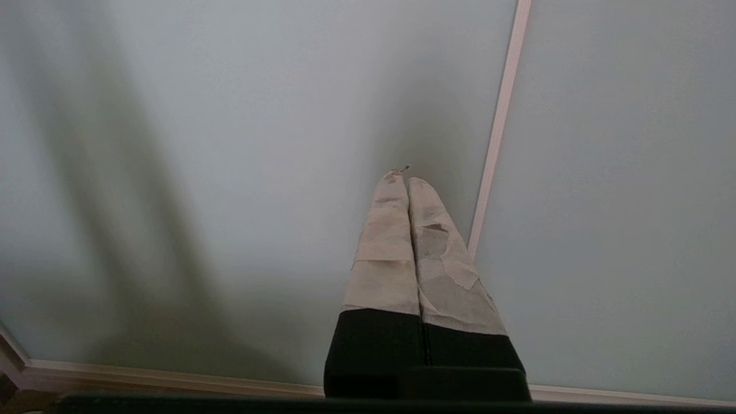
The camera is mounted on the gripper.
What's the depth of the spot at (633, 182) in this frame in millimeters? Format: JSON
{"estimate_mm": 481}

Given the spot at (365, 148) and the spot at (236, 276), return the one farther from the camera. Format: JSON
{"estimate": "spot at (236, 276)"}

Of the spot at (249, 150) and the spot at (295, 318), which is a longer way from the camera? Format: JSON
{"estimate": "spot at (295, 318)"}

